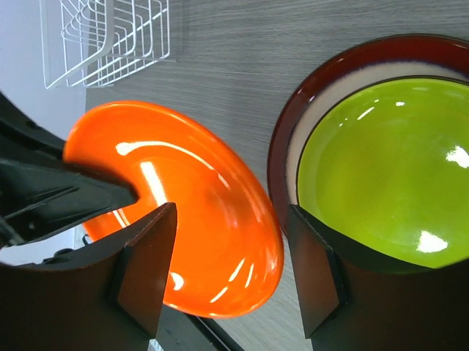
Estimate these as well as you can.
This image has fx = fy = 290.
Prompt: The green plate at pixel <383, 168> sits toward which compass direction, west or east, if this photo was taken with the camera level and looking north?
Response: east

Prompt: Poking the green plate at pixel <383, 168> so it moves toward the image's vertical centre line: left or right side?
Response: right

